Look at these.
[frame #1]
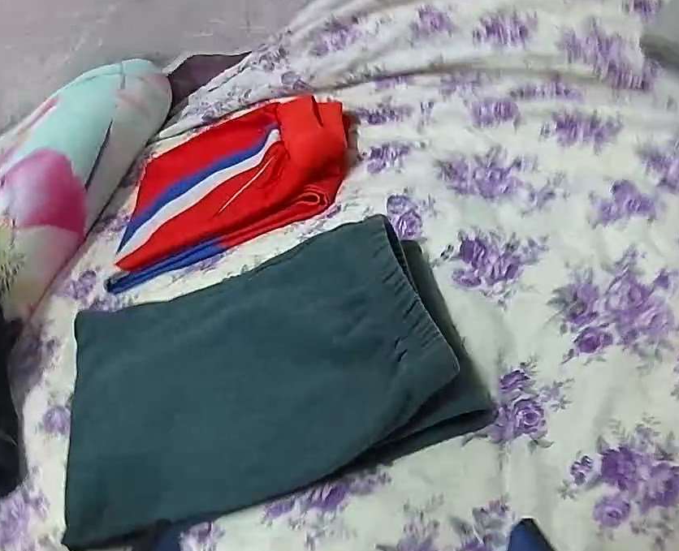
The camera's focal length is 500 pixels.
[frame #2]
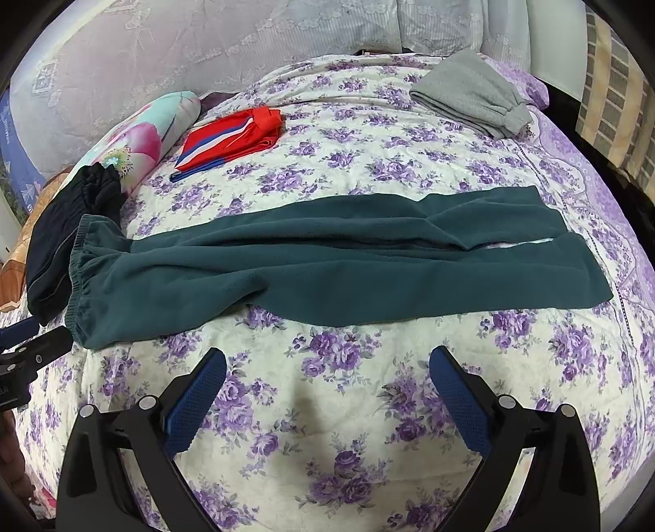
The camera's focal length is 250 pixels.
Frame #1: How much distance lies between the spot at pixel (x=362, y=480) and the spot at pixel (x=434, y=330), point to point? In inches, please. Approximately 3.0in
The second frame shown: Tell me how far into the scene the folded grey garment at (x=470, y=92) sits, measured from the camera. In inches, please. Approximately 14.5in
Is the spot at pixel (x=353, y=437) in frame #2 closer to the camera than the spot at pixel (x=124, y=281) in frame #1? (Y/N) Y
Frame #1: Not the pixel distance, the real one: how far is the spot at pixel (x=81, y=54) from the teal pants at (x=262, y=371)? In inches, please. Approximately 25.4in
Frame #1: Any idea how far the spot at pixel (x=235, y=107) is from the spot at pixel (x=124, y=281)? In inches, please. Approximately 9.9in
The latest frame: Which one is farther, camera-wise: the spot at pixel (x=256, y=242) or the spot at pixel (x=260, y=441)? The spot at pixel (x=256, y=242)
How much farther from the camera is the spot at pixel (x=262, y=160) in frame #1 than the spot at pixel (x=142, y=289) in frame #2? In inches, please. 8.8in
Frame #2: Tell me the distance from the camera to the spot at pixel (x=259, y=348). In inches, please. Approximately 7.5in
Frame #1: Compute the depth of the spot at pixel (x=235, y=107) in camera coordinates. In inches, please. Approximately 21.9in
